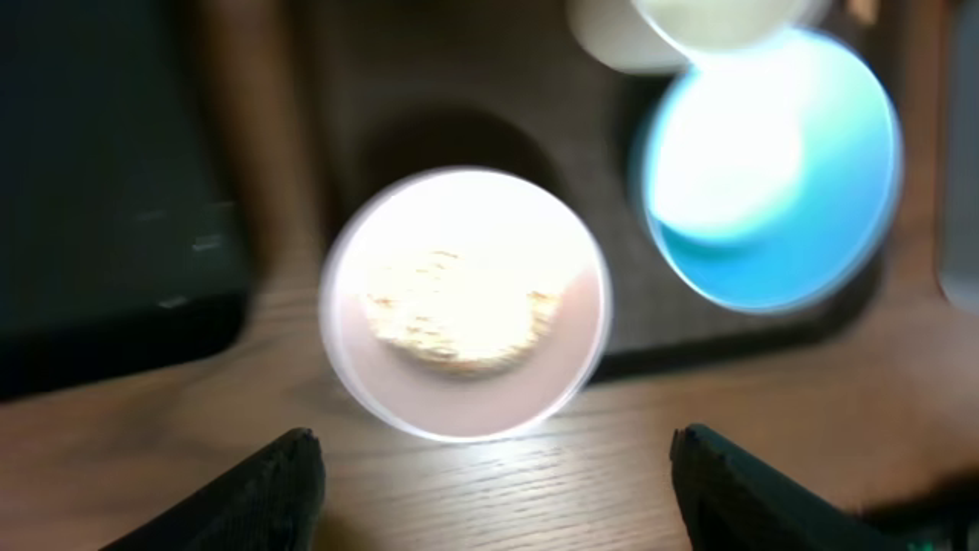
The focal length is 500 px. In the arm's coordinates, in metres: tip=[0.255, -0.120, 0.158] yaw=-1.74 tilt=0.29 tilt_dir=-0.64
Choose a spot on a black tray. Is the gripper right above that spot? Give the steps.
Black tray: at (447, 81)
Going straight down, the gripper lands at: (448, 283)
Gap right in the picture ~ 0.000 m
Gap up in the picture ~ 0.095 m
Picture right, in the arm's axes = (cos(yaw), sin(yaw)) = (cos(-1.74), sin(-1.74)) = (-0.168, -0.986)
Picture up, in the arm's axes = (-sin(yaw), cos(yaw)) = (0.986, -0.168)
Move = gap right * picture right + gap up * picture up = 0.000 * (-0.168, -0.986) + 0.095 * (0.986, -0.168) = (0.094, -0.016) m
New position = tip + move = (0.255, -0.120) + (0.094, -0.016) = (0.349, -0.136) m
Length of the move = sqrt(0.094**2 + (-0.016)**2) = 0.095 m
Lined up (within 0.02 m)? 0.095 >= 0.02, so no
